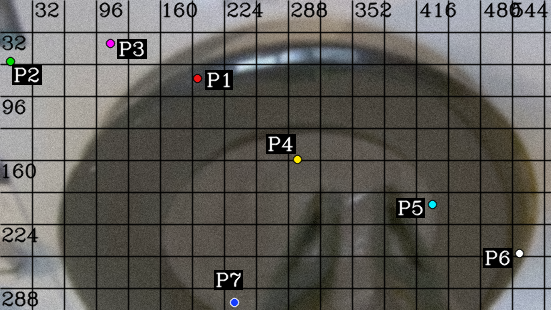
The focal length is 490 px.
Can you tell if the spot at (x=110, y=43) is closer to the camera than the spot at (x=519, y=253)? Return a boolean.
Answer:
true
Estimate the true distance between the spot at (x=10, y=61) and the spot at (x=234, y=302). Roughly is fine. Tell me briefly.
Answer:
Around 35cm.
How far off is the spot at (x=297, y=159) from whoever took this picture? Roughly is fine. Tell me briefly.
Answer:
Depth: 48cm.
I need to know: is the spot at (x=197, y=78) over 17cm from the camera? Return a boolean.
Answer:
true
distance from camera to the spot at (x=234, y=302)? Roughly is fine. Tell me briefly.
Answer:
Looks like 60cm.
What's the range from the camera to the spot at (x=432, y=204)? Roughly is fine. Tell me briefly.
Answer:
The spot at (x=432, y=204) sits about 48cm away.
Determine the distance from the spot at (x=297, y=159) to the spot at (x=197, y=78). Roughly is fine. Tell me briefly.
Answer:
My estimate is 15cm.
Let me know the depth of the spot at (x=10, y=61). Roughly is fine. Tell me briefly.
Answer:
The camera is 42cm from the spot at (x=10, y=61).
